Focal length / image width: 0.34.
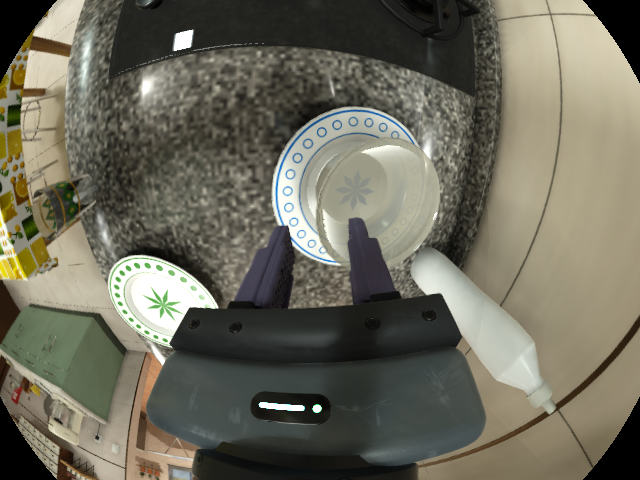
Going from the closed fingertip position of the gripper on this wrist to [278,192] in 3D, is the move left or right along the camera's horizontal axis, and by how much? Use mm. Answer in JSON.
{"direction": "left", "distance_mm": 44}

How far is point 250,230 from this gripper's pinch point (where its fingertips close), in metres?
0.129

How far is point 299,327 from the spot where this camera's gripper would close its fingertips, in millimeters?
97

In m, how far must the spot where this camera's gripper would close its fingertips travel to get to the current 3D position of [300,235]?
0.101

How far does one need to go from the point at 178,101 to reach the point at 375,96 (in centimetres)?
22.1

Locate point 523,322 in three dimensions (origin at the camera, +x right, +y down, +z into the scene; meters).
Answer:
(0.306, 0.124, 0.201)

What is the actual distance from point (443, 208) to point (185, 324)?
1.184 feet

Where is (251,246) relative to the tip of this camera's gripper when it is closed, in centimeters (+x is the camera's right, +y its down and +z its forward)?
(-8.6, 0.9, 10.7)

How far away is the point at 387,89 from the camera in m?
0.204

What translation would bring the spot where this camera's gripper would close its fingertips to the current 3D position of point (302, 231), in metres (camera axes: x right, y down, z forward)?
(-0.021, -0.009, 0.097)

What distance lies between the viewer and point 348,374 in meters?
0.045

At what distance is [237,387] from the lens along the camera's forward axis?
4.3cm

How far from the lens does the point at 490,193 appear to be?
0.264 meters

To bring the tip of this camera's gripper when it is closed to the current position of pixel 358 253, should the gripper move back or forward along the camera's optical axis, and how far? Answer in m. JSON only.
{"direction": "back", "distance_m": 0.046}

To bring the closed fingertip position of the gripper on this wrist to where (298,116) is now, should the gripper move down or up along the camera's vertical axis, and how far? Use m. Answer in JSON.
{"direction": "up", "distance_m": 0.131}

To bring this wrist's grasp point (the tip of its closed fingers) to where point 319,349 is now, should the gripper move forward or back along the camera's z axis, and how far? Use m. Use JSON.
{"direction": "back", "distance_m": 0.100}

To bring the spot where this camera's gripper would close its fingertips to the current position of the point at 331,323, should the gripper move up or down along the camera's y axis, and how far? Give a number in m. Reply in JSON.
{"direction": "down", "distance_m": 0.026}

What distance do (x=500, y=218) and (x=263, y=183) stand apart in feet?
1.136

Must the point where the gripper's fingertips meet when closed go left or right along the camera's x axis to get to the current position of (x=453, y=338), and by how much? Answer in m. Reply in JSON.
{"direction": "right", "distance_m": 0.037}

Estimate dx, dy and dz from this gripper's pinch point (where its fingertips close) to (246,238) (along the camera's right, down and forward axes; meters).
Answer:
(-0.091, -0.001, 0.100)
